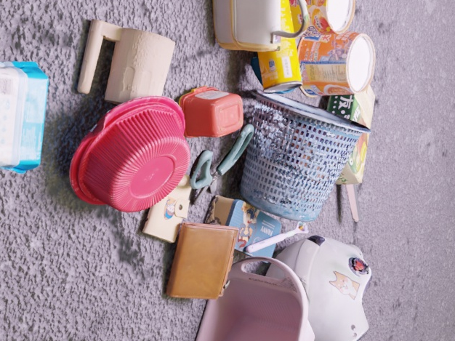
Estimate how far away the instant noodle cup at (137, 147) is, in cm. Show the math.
Edges: (71, 160), (190, 160)
True span parallel to the image plane: about 16.7 cm
Apparent span = 190 - 71 = 119 px
Focal length: about 670 px
Distance from the camera = focal length * true span / apparent span = 670 * 16.7 / 119 = 94.0 cm
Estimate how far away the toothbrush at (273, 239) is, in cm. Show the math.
Edges: (244, 249), (307, 225)
True span parallel to the image plane: about 12.7 cm
Apparent span = sqrt((307 - 244)^2 + (249 - 225)^2) = 67 px
Distance from the camera = focal length * true span / apparent span = 670 * 12.7 / 67 = 127.0 cm
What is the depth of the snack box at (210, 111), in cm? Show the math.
Edges: (178, 103), (242, 103)
True span parallel to the image plane: about 10.5 cm
Apparent span = 242 - 178 = 64 px
Distance from the camera = focal length * true span / apparent span = 670 * 10.5 / 64 = 109.9 cm
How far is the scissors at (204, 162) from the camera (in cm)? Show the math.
Edges: (190, 184), (253, 126)
True span parallel to the image plane: about 14.3 cm
Apparent span = sqrt((253 - 190)^2 + (184 - 126)^2) = 86 px
Distance from the camera = focal length * true span / apparent span = 670 * 14.3 / 86 = 111.4 cm
